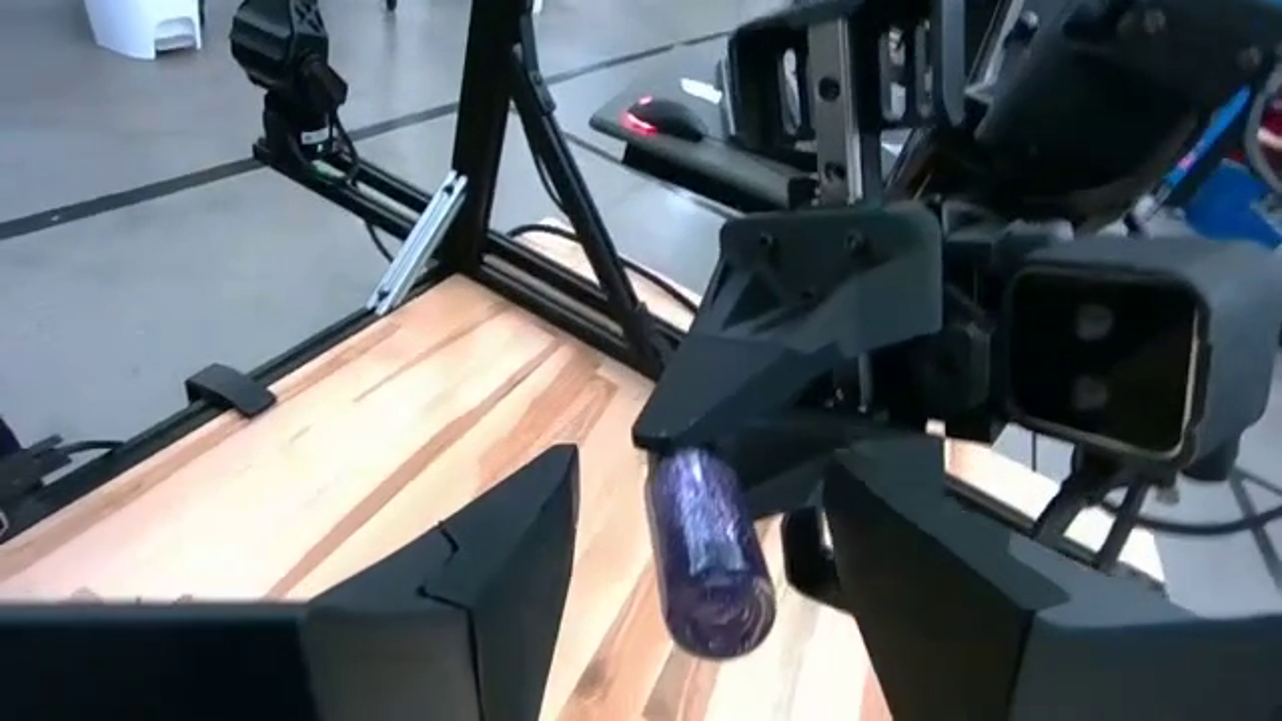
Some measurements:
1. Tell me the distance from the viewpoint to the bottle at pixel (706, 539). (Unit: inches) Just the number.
3.9
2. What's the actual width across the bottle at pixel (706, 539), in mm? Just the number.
16
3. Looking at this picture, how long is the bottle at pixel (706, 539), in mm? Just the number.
37
